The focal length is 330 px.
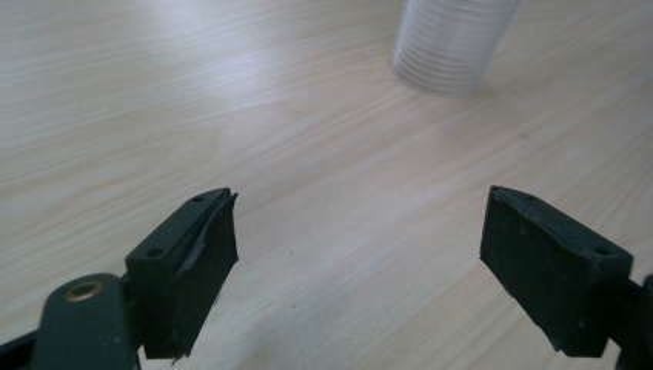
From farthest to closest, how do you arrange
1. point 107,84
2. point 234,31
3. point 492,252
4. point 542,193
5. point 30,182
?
point 234,31
point 107,84
point 542,193
point 30,182
point 492,252

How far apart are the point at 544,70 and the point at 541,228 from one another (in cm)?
26.6

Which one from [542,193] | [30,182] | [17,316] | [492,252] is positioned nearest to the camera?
[492,252]

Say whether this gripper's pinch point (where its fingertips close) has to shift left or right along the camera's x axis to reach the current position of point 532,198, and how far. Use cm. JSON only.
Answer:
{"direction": "right", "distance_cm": 4.3}

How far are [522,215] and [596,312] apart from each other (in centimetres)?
2.3

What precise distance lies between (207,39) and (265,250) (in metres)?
0.189

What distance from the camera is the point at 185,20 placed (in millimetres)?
274

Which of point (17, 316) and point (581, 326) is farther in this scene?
point (17, 316)

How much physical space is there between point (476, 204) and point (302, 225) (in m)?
0.096

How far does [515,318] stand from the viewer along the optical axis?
0.146 metres

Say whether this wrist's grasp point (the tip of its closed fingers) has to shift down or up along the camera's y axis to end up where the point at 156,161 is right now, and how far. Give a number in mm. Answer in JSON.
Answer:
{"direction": "up", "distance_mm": 19}

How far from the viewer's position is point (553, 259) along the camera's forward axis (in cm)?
6.9

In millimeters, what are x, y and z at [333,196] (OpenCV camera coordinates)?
(4, 6, 177)

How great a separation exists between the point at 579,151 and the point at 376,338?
0.613 ft

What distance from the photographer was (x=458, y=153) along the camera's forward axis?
8.09 inches

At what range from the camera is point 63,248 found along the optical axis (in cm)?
14.7

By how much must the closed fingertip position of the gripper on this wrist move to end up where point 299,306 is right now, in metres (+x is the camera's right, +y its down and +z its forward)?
(-0.021, 0.045, 0.028)

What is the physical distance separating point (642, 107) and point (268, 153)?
28.8 centimetres

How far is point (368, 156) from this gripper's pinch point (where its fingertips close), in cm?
8.9

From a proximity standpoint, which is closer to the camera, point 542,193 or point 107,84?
point 542,193

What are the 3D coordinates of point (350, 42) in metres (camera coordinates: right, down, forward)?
(0.021, -0.117, 0.275)

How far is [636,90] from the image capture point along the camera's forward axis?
0.269 metres

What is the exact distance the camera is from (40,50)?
0.761ft

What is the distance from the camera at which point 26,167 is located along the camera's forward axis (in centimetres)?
17.1

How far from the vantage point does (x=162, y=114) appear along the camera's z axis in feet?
0.667

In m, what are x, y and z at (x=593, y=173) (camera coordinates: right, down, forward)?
(0.167, -0.007, 0.206)
